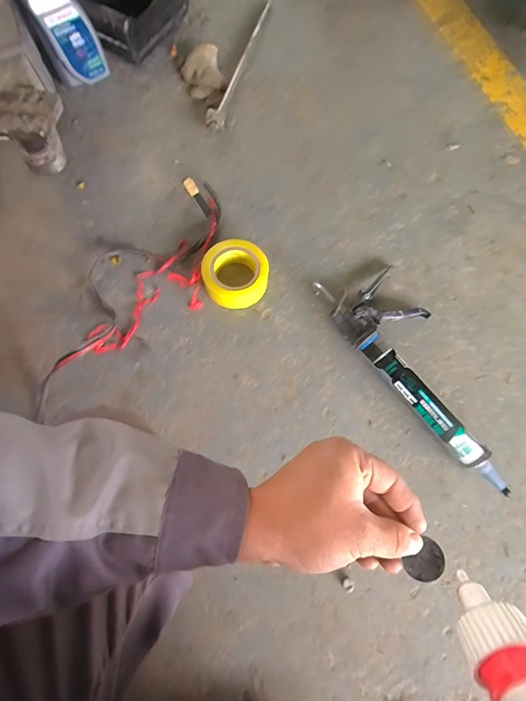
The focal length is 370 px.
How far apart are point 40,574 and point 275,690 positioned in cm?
46.2

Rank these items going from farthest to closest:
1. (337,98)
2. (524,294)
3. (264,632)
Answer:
(337,98), (524,294), (264,632)

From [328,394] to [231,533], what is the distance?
42.6cm

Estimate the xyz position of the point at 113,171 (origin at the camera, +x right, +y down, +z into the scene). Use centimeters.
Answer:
(-30.5, -36.5, 74.4)

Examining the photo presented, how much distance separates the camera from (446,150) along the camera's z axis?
0.797 meters

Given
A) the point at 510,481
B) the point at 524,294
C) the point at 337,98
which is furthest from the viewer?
the point at 337,98

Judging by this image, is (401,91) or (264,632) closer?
(264,632)

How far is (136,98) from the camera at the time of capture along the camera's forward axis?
2.651 ft

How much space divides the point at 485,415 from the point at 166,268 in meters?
0.616

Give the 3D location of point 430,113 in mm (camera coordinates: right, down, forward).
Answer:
(385, -544, 838)

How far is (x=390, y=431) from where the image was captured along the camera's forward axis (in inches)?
23.92

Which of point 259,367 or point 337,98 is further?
point 337,98

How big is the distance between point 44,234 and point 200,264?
31.6cm

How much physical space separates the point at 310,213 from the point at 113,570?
68.0cm

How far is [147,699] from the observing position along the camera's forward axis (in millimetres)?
491

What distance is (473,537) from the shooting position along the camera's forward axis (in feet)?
1.857

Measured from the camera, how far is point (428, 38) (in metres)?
0.915

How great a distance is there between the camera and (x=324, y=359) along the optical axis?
64.2 centimetres

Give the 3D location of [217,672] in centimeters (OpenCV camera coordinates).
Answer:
(-6.2, 43.8, 49.7)

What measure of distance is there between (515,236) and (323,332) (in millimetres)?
449

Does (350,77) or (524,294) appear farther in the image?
(350,77)

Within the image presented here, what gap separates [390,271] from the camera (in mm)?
699

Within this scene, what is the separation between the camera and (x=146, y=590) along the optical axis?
0.308 meters
